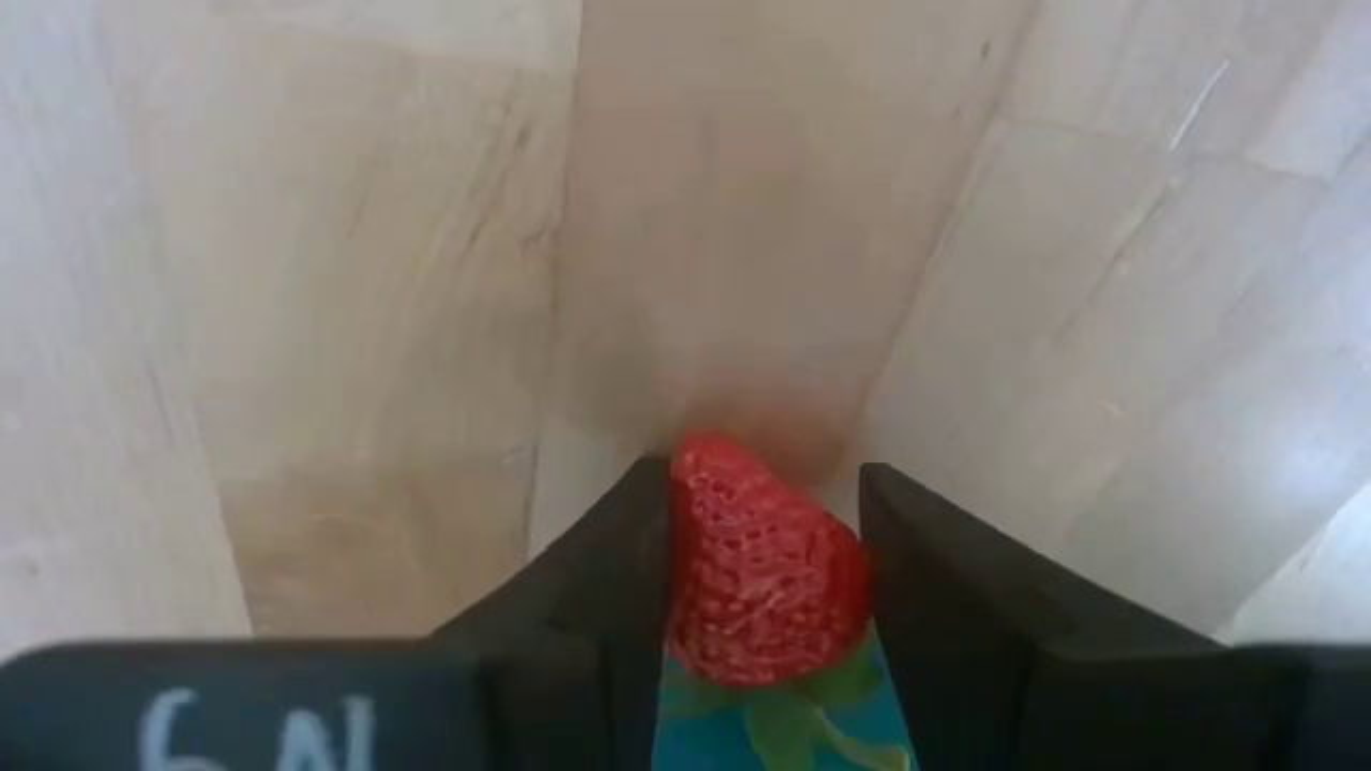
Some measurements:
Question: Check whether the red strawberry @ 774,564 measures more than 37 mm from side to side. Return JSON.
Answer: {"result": false}

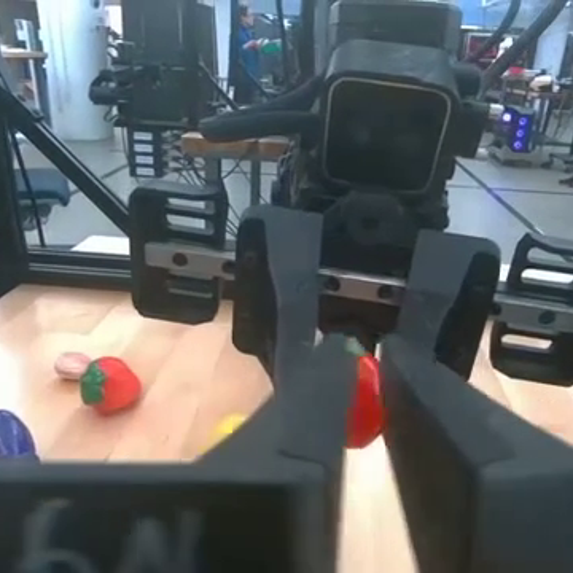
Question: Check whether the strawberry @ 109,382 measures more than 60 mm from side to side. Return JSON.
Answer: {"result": false}

